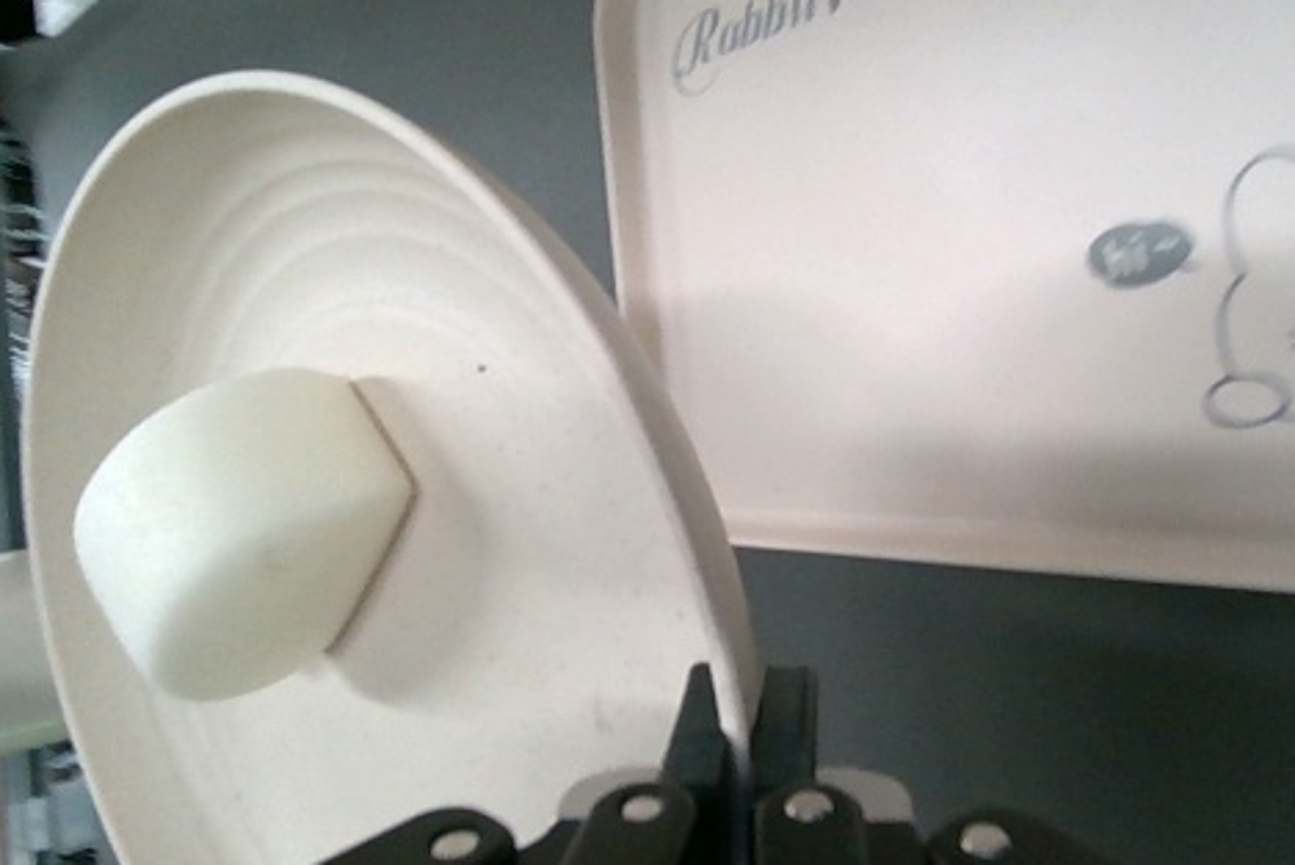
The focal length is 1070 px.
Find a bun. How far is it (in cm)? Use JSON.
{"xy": [236, 537], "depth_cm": 17.5}
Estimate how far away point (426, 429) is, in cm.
19.8
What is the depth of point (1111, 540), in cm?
27.7
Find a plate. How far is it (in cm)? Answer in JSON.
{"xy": [548, 584], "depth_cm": 18.5}
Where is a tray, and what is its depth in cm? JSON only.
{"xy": [1069, 87], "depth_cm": 27.8}
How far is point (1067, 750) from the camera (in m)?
0.29
